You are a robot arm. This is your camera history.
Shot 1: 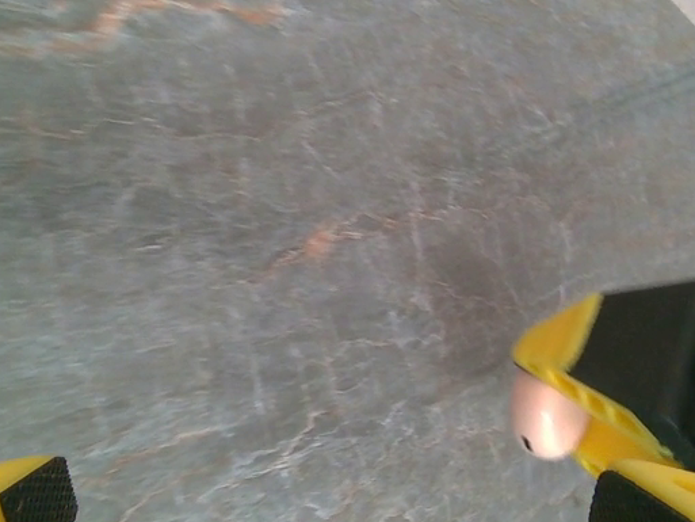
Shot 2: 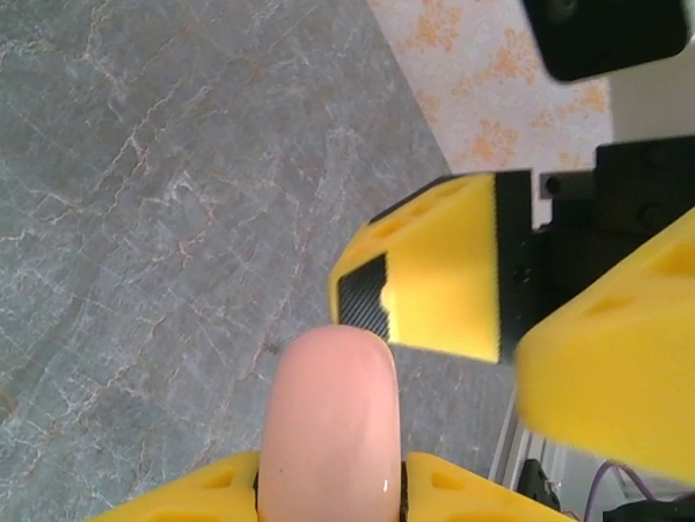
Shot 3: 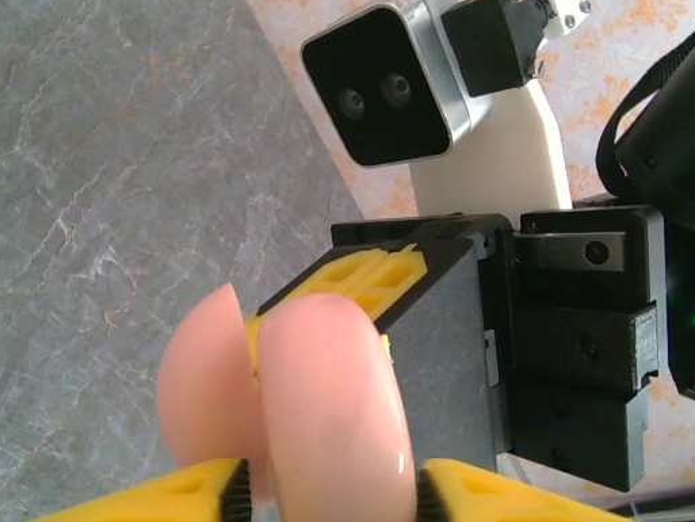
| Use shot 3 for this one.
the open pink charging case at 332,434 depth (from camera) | 7.2 centimeters |
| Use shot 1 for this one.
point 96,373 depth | 16.5 centimeters |
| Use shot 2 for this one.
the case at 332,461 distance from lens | 6.6 centimeters |
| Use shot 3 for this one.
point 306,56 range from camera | 15.4 centimeters |
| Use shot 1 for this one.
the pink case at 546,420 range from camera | 20.9 centimeters |
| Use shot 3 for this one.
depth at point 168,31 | 43.4 centimeters |
